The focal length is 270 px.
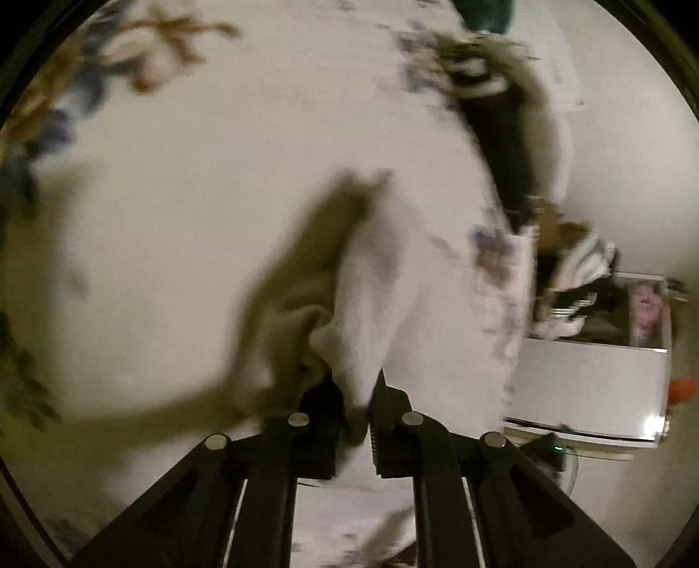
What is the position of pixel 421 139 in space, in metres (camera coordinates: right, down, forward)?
(0.050, -0.105, 0.150)

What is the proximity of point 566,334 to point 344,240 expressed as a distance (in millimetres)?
1851

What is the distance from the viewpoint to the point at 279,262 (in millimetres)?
92

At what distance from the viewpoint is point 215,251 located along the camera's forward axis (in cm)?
7.5

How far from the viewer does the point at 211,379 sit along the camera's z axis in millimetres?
78

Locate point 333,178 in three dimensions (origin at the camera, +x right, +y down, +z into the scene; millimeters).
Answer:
(-5, -49, 104)

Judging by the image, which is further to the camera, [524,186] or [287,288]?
[524,186]

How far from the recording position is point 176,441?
70mm

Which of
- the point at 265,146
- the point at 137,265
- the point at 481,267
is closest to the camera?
the point at 137,265

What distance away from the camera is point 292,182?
0.299 ft

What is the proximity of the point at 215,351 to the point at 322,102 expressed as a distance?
11.0 centimetres

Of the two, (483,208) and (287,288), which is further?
(483,208)

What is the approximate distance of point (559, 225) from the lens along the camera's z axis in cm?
134.1

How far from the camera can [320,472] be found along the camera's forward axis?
0.203 feet

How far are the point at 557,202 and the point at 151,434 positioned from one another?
0.46 m

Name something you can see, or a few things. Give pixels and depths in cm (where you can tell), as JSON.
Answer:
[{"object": "small cream garment", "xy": [371, 279]}, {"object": "floral bedspread", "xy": [183, 184], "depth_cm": 6.4}, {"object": "white storage box", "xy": [589, 385]}]

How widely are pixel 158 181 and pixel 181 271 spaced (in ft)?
0.10

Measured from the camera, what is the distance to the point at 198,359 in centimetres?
7.4
